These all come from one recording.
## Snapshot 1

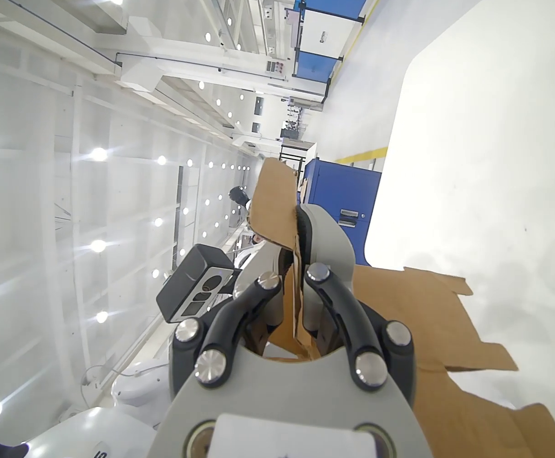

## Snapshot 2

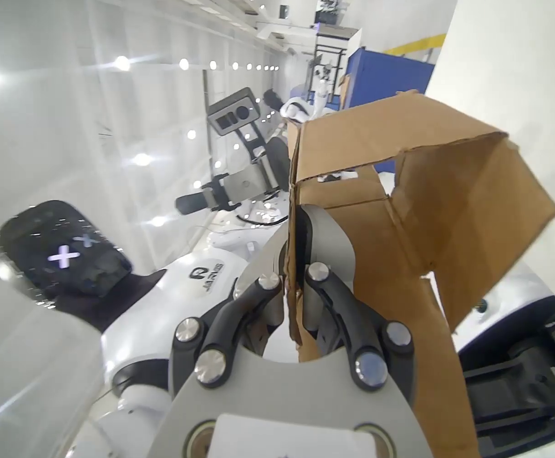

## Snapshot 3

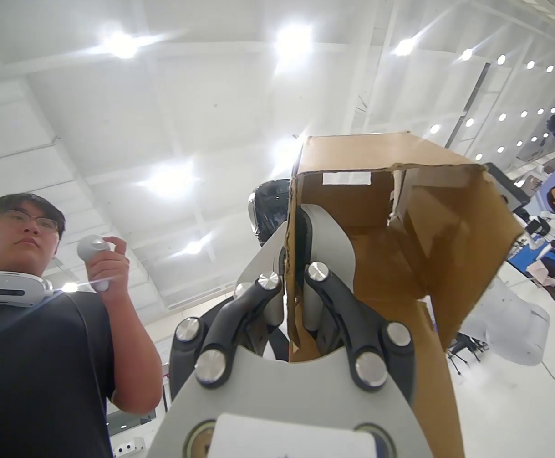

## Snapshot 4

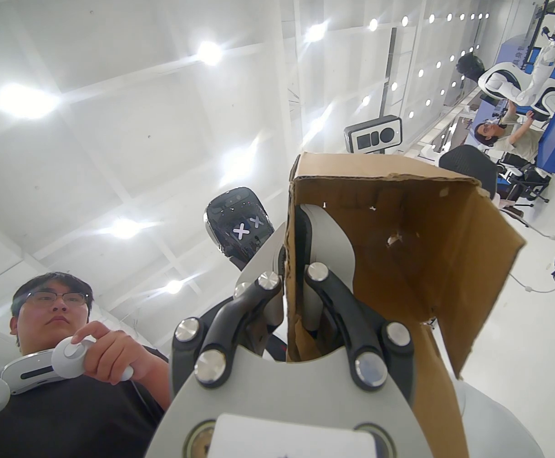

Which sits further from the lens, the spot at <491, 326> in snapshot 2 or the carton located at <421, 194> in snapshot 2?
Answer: the spot at <491, 326> in snapshot 2
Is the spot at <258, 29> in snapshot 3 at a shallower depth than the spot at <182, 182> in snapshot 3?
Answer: yes
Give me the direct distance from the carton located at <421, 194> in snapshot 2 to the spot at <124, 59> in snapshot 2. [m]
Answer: 4.969 m
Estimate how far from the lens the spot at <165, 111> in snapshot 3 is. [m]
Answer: 3.271 m
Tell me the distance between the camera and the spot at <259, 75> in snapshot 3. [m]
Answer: 3.231 m
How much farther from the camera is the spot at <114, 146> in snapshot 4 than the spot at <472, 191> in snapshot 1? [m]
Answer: 2.725 m
